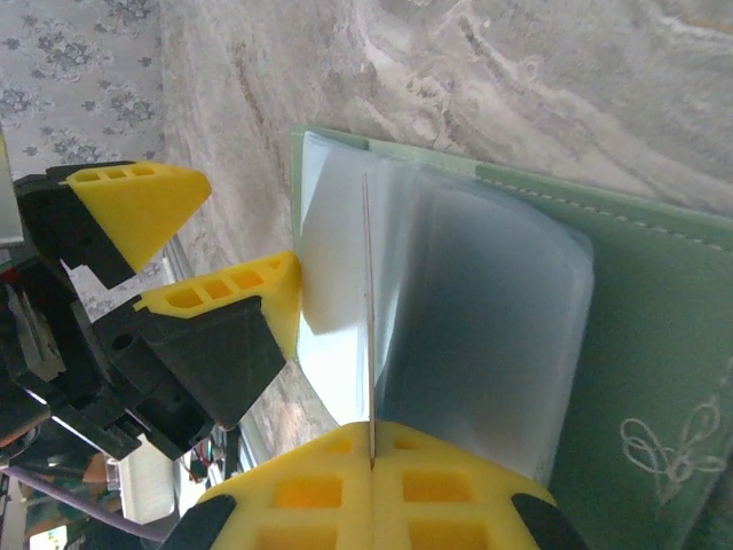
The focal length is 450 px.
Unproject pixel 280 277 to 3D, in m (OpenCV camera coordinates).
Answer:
(-0.032, 0.001, 0.165)

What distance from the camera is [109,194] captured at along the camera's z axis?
210 mm

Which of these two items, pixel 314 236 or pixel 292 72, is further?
pixel 292 72

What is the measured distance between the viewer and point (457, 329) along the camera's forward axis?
0.302ft

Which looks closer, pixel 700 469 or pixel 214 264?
pixel 700 469

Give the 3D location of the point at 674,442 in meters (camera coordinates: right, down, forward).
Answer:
(0.049, 0.027, 0.070)

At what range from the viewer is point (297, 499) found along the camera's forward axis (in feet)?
0.237

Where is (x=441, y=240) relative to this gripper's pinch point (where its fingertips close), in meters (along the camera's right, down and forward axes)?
(0.015, -0.043, 0.002)

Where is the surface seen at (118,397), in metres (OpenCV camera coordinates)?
(-0.081, 0.039, 0.144)

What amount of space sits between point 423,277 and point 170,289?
3.67 inches

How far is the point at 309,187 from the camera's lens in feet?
0.505

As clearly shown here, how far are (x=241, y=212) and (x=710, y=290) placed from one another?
0.251m

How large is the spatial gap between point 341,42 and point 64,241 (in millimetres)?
159

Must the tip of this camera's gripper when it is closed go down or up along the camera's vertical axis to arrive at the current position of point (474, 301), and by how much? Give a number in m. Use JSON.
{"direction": "up", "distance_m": 0.030}

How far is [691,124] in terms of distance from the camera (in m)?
0.064

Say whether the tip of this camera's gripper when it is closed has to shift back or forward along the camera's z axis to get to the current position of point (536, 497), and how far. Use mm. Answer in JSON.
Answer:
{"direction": "back", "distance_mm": 31}

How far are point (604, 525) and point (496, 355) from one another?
0.037m

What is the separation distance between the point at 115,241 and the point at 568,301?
22.0 centimetres

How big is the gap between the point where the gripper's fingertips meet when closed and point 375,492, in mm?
30

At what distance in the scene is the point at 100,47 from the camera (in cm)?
51.4

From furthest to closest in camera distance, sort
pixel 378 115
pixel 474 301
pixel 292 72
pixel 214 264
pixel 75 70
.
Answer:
pixel 75 70
pixel 214 264
pixel 292 72
pixel 378 115
pixel 474 301

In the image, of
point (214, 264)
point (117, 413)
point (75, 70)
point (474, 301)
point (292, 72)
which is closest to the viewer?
point (474, 301)

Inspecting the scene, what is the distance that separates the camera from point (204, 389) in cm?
15.1

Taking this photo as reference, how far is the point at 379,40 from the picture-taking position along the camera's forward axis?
130 millimetres

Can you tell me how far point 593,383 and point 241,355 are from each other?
11.4 cm

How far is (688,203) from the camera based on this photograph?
0.065 meters

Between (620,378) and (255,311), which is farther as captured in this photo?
(255,311)
